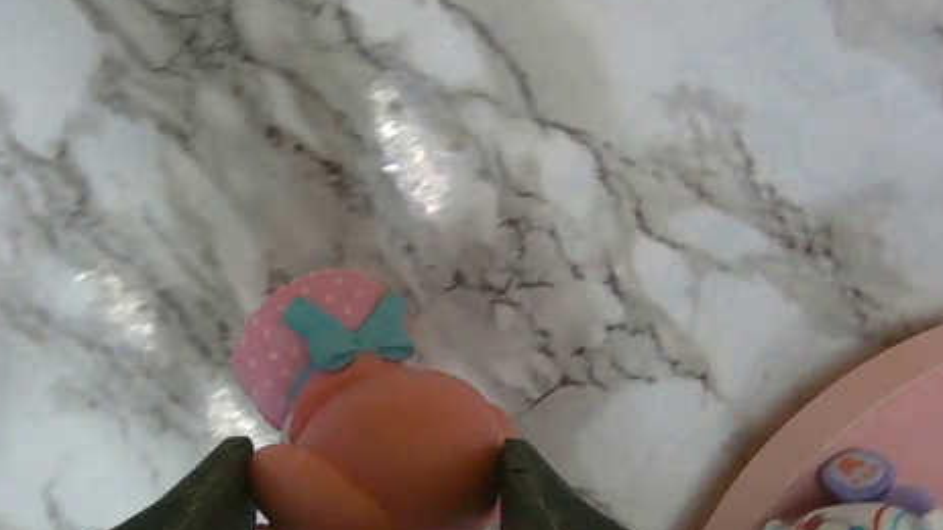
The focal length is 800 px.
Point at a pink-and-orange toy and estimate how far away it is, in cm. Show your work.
Location: (381, 473)
Endpoints: (265, 529), (440, 374)
Size in the image = sqrt((440 - 265)^2 + (529 - 374)^2) = 234 px
True size ≈ 3.8 cm
Distance = focal length * true size / size in the image = 800 * 3.8 / 234 = 13.0 cm
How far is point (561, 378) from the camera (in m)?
0.210
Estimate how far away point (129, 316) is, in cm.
18.3
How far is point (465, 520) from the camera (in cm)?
13.1
